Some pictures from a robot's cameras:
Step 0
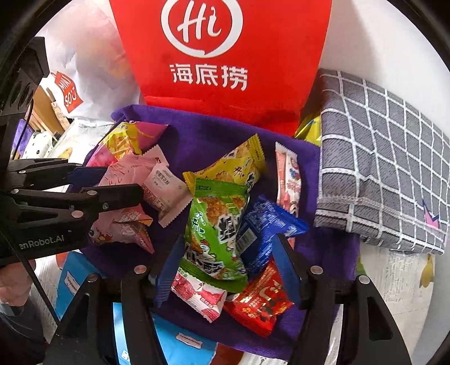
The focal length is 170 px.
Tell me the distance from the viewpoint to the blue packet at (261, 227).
13.4 cm
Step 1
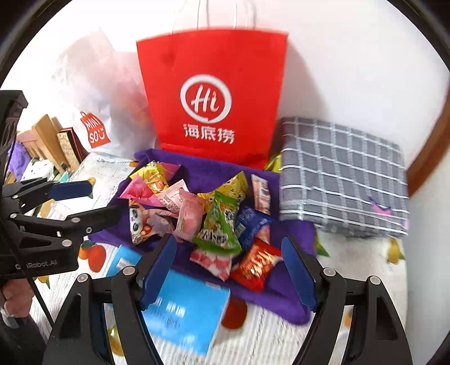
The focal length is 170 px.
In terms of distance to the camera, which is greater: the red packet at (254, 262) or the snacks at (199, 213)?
the snacks
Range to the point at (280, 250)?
22.9 cm
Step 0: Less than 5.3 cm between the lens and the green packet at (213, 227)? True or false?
false
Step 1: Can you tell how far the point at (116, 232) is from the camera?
24.0 cm
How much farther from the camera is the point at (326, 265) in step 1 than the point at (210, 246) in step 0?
12.9 cm
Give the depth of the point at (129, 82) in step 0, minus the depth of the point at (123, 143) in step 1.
-11.2 cm
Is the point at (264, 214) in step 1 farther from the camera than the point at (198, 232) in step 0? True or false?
true
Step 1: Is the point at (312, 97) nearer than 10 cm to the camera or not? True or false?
false
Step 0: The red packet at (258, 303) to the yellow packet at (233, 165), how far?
11.6 cm
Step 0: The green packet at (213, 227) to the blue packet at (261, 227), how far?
4.7 cm
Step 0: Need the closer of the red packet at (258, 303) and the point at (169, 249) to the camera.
the point at (169, 249)
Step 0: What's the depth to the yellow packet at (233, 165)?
14.0 cm
